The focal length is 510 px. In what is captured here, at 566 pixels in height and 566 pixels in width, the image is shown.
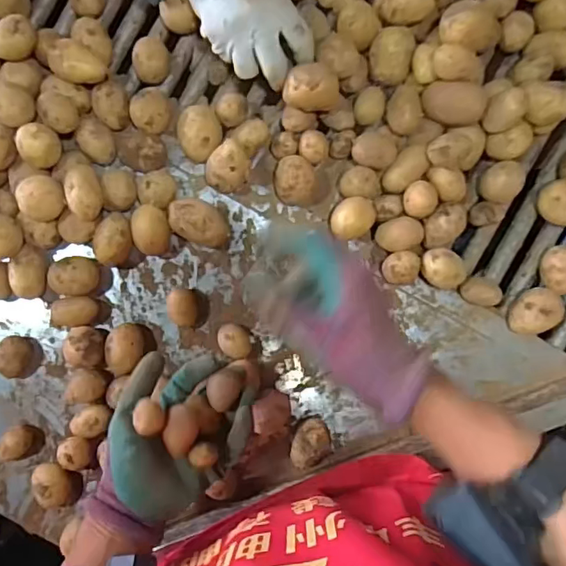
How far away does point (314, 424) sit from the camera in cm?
50.5

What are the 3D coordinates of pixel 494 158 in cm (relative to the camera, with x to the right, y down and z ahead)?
(20.7, -12.2, 54.2)

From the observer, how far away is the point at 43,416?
511mm

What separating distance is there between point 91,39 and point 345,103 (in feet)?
0.85

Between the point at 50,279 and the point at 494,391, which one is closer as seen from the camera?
the point at 50,279

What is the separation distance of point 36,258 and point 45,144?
112 millimetres

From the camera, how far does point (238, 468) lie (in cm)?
51.5

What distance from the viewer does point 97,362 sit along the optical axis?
19.55 inches

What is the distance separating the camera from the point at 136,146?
498mm

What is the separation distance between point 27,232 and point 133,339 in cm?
15.0

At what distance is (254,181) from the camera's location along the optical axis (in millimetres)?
543

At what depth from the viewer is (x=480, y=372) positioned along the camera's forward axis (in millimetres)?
542

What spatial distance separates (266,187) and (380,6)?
20.5 cm

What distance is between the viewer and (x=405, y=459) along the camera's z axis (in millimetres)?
467

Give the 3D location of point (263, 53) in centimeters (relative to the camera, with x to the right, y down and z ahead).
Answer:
(-2.1, -20.9, 48.3)

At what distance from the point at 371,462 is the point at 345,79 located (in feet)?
1.21

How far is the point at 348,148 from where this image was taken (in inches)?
21.08

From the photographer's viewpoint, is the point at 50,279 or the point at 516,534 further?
the point at 50,279

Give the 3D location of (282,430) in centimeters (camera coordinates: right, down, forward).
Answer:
(-0.3, 15.4, 52.4)

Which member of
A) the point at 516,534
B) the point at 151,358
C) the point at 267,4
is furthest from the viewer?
the point at 267,4

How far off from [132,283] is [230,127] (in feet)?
0.62

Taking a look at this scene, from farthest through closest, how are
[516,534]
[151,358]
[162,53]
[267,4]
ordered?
[162,53] → [267,4] → [151,358] → [516,534]

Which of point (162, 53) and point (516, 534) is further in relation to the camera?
point (162, 53)
